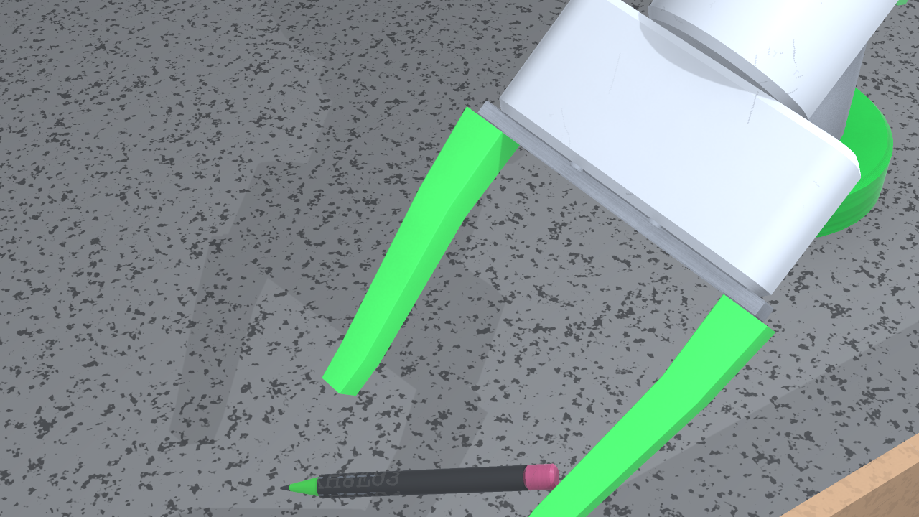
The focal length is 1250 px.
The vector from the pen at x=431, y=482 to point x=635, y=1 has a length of 54 centimetres.
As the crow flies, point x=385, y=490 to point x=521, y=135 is 13 centimetres.
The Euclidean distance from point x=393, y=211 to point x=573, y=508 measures 34 centimetres.
